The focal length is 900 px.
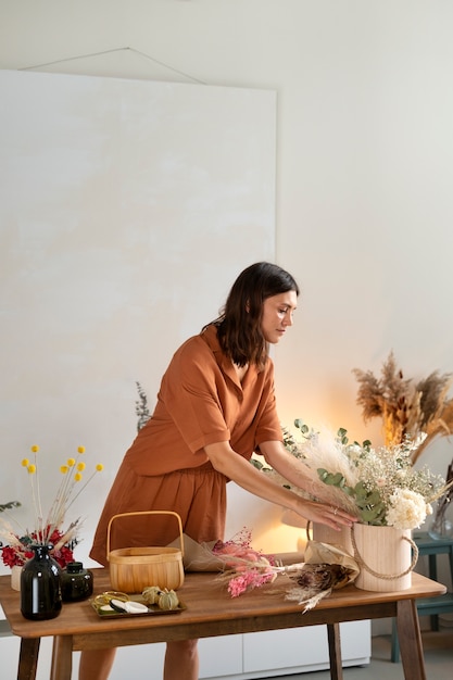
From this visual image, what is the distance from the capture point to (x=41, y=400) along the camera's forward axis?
3850mm

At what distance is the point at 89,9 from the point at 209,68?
23.1 inches

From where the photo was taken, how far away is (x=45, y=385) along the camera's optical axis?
385 cm

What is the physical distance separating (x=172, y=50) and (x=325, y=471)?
239 cm

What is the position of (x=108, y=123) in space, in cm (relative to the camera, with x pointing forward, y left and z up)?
(393, 52, 95)

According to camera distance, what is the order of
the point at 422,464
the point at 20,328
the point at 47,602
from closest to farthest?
the point at 47,602 < the point at 20,328 < the point at 422,464

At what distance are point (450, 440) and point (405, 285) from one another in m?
0.83

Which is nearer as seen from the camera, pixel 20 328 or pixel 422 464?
pixel 20 328

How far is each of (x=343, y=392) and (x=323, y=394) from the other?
0.11 metres

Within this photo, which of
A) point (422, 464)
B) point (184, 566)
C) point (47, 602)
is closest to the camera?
point (47, 602)

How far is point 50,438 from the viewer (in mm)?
3848

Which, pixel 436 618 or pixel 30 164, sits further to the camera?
pixel 436 618

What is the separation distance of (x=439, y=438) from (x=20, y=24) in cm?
279

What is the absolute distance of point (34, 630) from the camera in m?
2.03

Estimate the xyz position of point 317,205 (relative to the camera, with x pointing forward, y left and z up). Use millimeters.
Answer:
(4281, -436, 641)

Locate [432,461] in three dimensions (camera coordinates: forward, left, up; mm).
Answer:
(4555, -1049, -616)

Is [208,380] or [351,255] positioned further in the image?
[351,255]

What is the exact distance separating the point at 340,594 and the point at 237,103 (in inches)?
97.7

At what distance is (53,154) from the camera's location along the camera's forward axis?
3.86m

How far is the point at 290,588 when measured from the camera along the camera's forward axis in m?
2.38

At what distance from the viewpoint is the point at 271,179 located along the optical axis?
13.7ft

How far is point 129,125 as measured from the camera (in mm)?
3959

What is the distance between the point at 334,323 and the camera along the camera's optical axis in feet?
14.2
